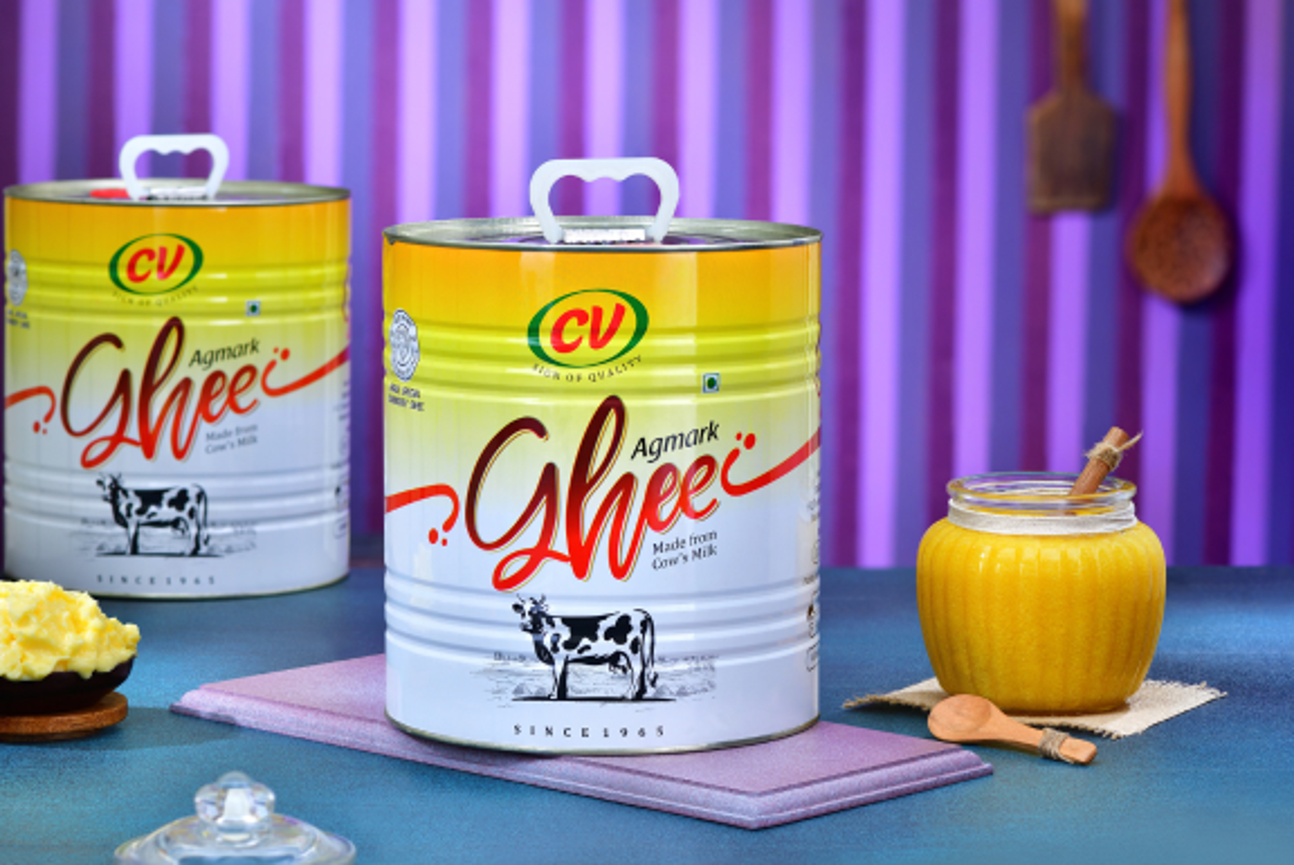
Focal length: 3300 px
<question>The tin lid @ [603, 228] — depth, in meters?</question>
<answer>1.38 m.</answer>
<question>How far is the glass jar of ghee @ [1041, 594] to the wooden spoon on table @ [998, 729], in meters?</question>
<answer>0.06 m.</answer>
<question>How far does the cylindrical metal can @ [600, 484] lie from the point of view of this shot, in meters?</question>
<answer>1.26 m.</answer>
